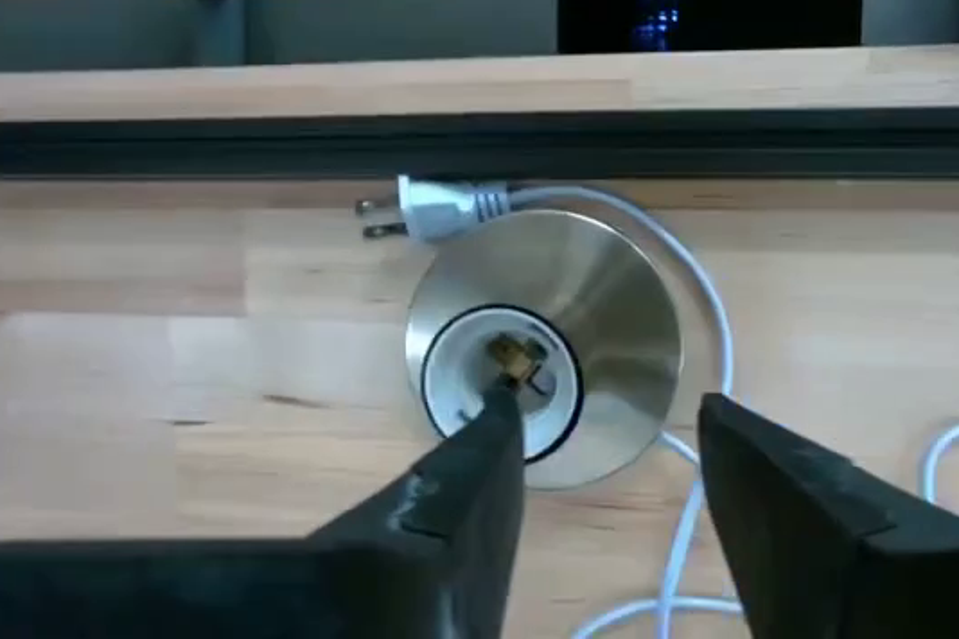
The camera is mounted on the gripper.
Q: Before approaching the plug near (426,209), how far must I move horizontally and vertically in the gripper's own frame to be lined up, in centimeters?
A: left 6, up 2
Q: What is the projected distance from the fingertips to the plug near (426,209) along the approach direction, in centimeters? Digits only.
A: 11
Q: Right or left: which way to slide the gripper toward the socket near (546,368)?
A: left
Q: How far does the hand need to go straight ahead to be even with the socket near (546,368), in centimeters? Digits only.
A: 10
